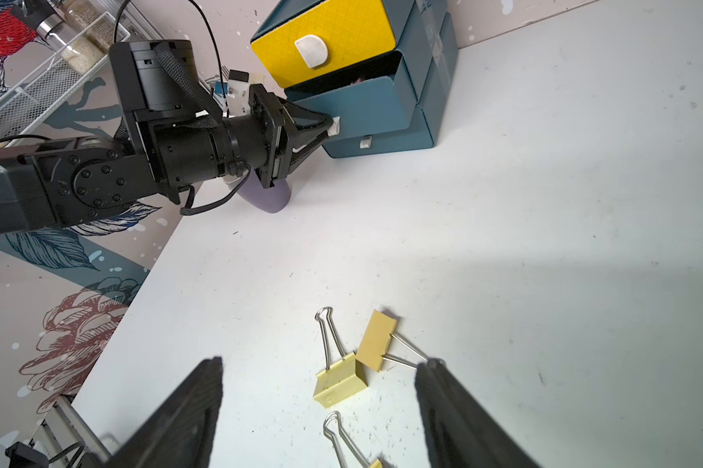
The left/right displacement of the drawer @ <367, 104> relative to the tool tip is 59 millimetres to the right.
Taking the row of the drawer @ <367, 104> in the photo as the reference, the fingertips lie below it.
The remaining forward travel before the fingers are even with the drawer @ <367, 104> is 303 millimetres.
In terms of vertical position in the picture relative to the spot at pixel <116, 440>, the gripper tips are further up.
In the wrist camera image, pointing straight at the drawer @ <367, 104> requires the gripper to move up.
